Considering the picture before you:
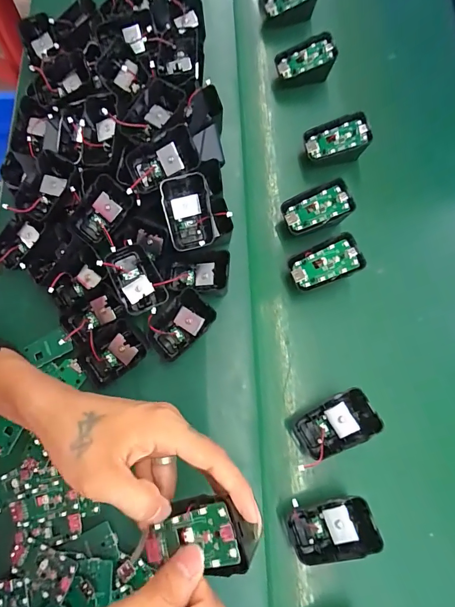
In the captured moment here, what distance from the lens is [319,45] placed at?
0.475 meters

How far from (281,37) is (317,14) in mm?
49

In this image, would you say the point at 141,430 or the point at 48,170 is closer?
the point at 141,430

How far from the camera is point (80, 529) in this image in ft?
1.029

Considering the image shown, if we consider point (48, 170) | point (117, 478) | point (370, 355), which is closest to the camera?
point (117, 478)

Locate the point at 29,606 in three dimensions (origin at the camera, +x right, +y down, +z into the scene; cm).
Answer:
(-17.0, 25.9, 28.9)

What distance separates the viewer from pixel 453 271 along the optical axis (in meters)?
0.626

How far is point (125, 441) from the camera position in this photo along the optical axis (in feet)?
0.719

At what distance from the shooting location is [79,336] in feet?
1.206

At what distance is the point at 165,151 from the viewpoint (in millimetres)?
367

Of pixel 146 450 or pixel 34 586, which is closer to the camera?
pixel 146 450

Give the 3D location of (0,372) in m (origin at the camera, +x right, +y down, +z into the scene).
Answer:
(-0.168, 0.051, 0.251)

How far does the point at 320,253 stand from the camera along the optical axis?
398 mm

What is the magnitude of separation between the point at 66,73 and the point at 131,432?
0.414 m

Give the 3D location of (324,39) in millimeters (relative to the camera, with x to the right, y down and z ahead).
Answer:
(112, -320, 475)

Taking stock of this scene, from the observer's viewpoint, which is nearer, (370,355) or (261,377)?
(261,377)

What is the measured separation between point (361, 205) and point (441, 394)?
1.117 ft

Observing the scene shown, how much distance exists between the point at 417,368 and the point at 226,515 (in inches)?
20.51

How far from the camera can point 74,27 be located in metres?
0.475

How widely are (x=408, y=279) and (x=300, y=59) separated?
0.393 metres

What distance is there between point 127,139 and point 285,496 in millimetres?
383

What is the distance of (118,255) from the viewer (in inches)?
14.38

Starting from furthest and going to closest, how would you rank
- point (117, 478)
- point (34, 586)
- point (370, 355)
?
point (370, 355)
point (34, 586)
point (117, 478)
